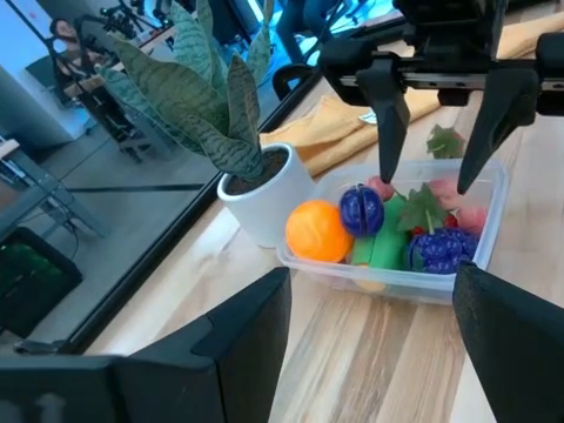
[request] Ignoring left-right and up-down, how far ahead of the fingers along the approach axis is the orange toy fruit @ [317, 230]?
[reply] Approx. 17.8 centimetres
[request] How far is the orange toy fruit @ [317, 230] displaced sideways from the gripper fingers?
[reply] Left 2.3 centimetres
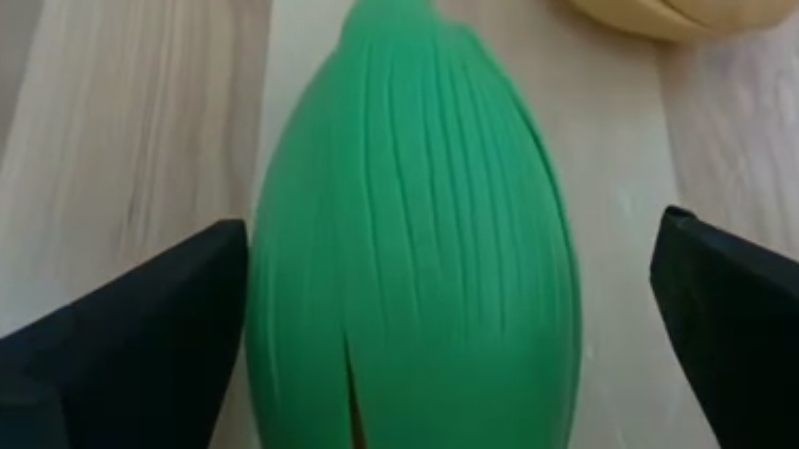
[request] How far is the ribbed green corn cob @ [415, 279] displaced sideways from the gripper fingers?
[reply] Left 0.6 centimetres
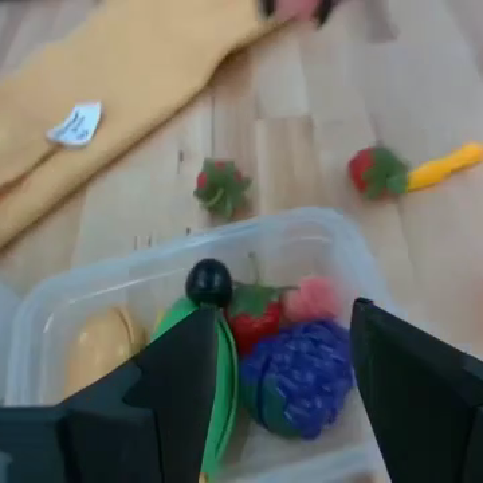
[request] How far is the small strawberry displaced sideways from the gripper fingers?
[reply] Left 2.1 centimetres
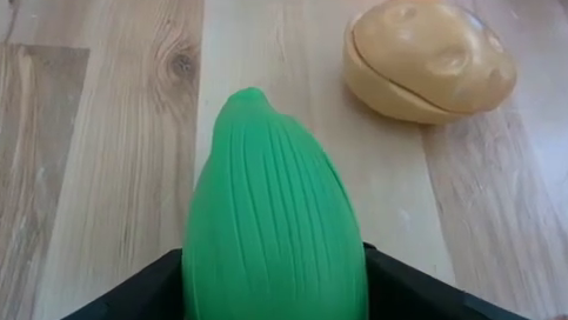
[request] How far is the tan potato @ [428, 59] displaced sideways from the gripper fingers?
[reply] Right 5.3 centimetres
